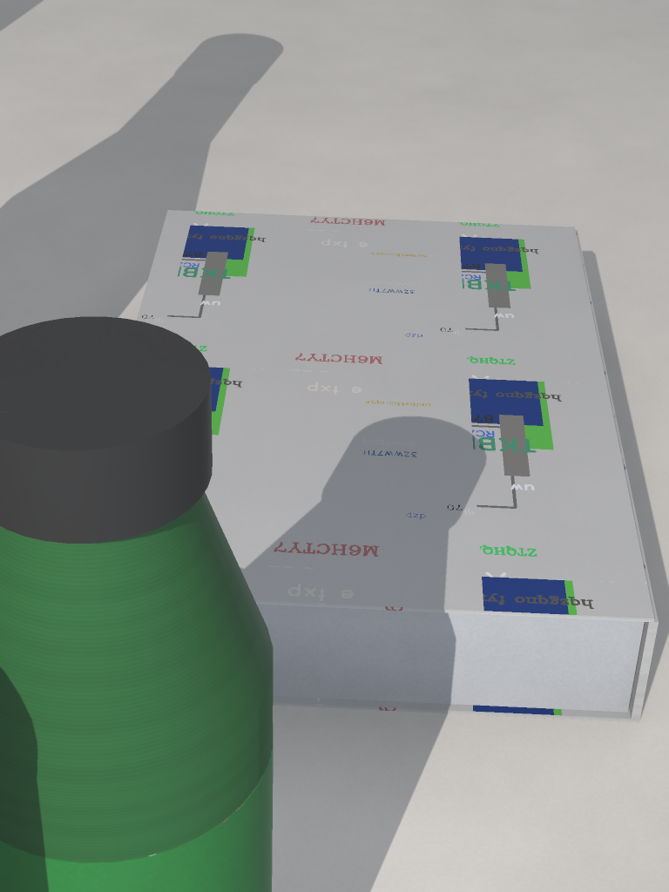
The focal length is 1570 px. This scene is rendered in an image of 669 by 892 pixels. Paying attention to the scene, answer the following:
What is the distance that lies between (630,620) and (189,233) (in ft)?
0.665

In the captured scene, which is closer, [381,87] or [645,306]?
[645,306]

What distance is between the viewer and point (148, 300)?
0.435 meters

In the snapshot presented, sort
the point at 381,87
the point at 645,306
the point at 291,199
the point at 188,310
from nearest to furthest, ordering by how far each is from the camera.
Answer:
the point at 188,310 → the point at 645,306 → the point at 291,199 → the point at 381,87

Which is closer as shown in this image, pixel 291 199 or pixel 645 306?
pixel 645 306

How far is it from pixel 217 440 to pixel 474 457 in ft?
0.204

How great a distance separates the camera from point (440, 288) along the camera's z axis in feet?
1.463

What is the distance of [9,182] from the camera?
1.857 feet

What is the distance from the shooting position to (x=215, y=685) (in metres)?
0.196

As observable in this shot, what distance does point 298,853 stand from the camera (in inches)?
12.29

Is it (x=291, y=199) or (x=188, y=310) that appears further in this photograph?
(x=291, y=199)

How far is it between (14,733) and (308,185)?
402mm

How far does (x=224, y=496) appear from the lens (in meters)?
0.360

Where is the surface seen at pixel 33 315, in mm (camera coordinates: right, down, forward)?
(-94, -40, 487)

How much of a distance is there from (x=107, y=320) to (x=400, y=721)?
17.1cm

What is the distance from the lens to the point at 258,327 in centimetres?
42.5

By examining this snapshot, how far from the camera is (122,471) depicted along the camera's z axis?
0.577 ft

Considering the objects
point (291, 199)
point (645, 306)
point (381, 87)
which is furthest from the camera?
point (381, 87)

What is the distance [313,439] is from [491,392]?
5.1 centimetres

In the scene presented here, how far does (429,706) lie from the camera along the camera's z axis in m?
0.346

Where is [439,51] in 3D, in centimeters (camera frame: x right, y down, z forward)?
(4.6, -17.4, 68.9)

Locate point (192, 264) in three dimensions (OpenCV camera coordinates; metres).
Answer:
(-0.041, -0.053, 0.454)
